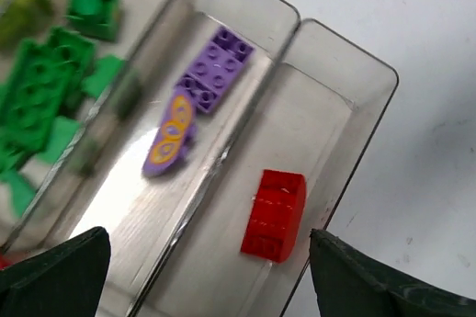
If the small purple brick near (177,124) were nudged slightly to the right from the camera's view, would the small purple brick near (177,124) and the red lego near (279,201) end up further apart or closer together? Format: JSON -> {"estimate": "closer together"}
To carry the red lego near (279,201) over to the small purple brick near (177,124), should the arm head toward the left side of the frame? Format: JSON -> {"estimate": "yes"}
